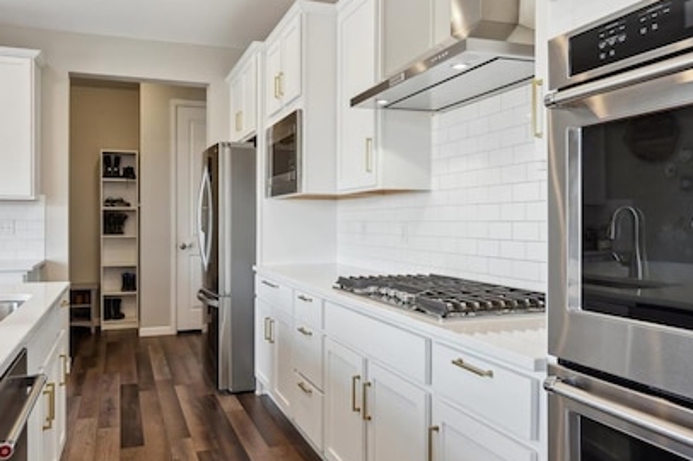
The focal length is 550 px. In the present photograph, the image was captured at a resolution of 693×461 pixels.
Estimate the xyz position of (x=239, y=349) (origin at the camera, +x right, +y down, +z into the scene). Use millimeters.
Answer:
(-743, 813, 3734)

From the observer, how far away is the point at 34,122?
3.80 metres

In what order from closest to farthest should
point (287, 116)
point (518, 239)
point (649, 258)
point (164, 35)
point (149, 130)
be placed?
1. point (649, 258)
2. point (518, 239)
3. point (287, 116)
4. point (164, 35)
5. point (149, 130)

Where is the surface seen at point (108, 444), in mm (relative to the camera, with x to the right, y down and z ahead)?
(-1242, 1112, 2777)

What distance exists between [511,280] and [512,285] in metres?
0.03

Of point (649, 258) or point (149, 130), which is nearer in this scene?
point (649, 258)

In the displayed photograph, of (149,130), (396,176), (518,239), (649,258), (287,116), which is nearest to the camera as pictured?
(649,258)

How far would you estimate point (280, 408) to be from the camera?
10.5 ft

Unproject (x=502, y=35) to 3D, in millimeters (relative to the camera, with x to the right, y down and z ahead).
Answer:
(572, -727, 2067)

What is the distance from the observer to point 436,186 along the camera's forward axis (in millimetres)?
2712

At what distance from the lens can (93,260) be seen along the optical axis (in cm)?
587

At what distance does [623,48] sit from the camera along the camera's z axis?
1045mm

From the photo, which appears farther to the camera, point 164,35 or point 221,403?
point 164,35

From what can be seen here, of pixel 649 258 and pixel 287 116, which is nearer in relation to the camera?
pixel 649 258

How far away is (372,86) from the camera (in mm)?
2527

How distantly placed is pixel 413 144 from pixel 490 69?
0.75 m

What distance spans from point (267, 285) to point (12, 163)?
2098 mm

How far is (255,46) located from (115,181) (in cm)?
287

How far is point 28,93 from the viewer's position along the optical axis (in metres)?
3.75

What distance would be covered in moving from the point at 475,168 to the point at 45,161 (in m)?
3.39

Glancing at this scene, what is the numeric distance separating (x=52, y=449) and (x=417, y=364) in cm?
147

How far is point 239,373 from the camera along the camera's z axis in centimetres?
373

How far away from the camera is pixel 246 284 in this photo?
378 cm
